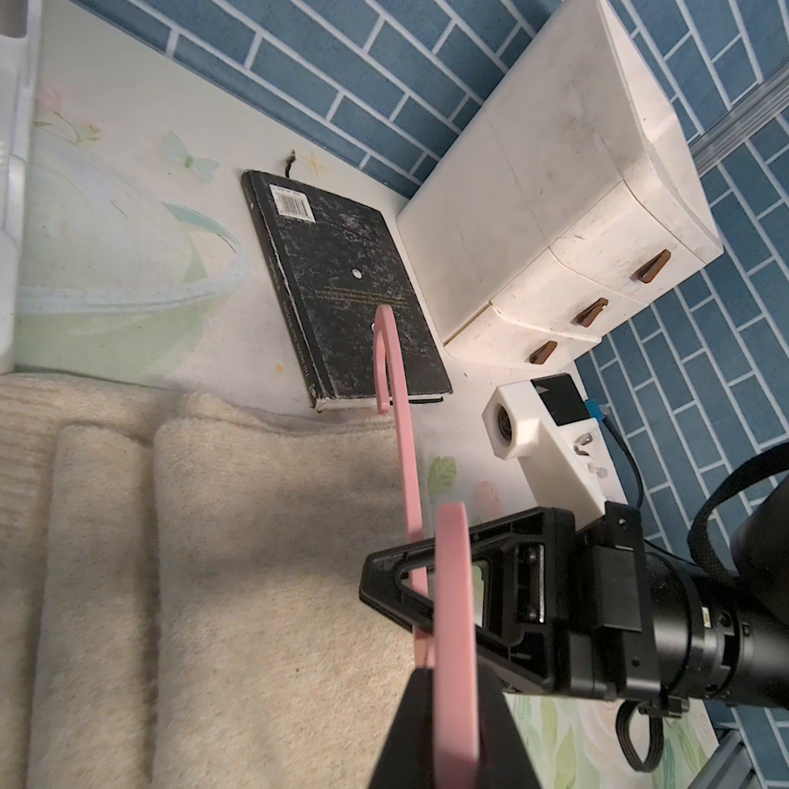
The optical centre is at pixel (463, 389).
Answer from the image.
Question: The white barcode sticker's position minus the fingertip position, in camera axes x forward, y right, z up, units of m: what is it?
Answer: (0.305, -0.144, 0.238)

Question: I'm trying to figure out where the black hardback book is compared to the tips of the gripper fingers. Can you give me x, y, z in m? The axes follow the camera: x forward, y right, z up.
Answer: (0.305, -0.105, 0.182)

